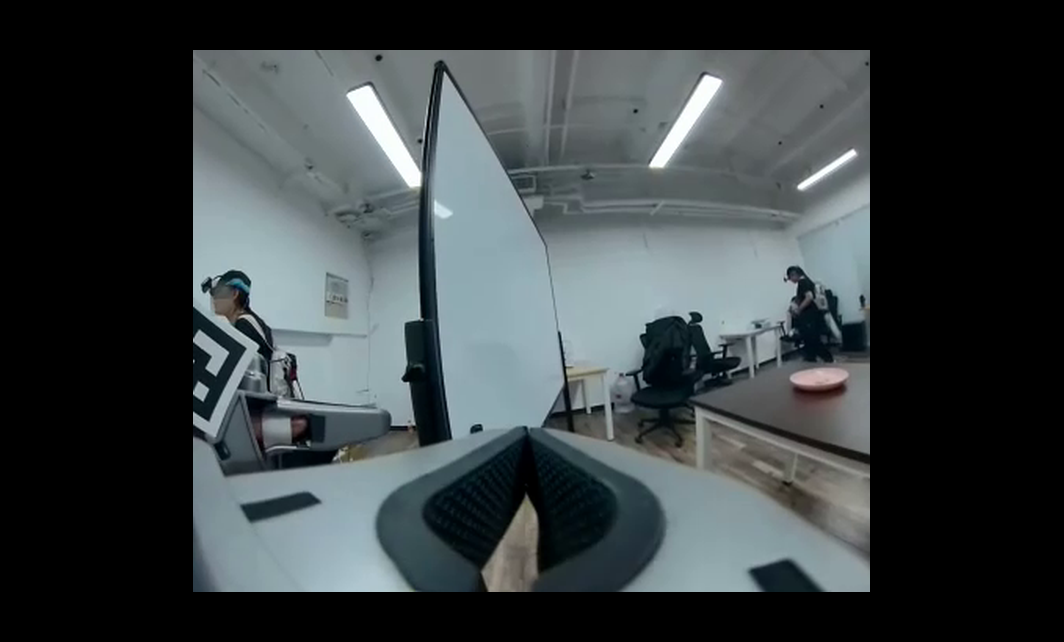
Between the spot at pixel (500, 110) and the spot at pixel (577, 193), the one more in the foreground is the spot at pixel (500, 110).
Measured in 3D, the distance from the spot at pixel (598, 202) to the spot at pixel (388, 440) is 4.09 meters.
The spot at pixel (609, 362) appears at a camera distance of 3.16 meters.
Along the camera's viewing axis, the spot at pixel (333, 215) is 2.37 meters out.
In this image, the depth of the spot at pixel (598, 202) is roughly 2.82 meters.
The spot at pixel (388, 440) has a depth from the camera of 2.57 meters.
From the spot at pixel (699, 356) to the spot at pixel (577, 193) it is 2.79 meters.
